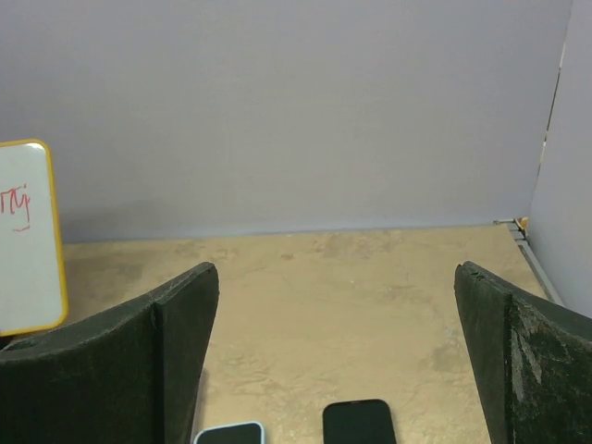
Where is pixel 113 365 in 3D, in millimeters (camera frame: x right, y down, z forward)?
(-36, 29, 84)

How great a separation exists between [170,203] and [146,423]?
74.2 cm

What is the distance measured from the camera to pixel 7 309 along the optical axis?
0.612m

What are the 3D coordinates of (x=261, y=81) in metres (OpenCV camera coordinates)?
(-0.054, -0.226, 0.662)

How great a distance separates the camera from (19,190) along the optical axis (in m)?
0.626

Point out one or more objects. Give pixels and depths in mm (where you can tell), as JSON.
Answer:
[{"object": "blue-cased phone", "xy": [229, 433]}, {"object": "black phone", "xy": [359, 421], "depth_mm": 424}]

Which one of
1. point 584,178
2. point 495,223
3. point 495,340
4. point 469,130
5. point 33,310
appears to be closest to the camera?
point 495,340

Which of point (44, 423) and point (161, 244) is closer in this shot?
point (44, 423)

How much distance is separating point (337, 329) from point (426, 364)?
131mm

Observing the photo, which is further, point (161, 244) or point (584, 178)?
point (161, 244)

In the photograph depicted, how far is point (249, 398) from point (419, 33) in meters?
0.559

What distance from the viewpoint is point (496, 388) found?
0.104 meters

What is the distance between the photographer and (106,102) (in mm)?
716

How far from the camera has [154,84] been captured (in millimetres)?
689

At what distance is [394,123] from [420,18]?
16.2cm

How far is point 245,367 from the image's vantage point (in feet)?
1.720

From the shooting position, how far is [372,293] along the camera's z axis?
23.80 inches

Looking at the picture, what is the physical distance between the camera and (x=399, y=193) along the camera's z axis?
2.393 feet
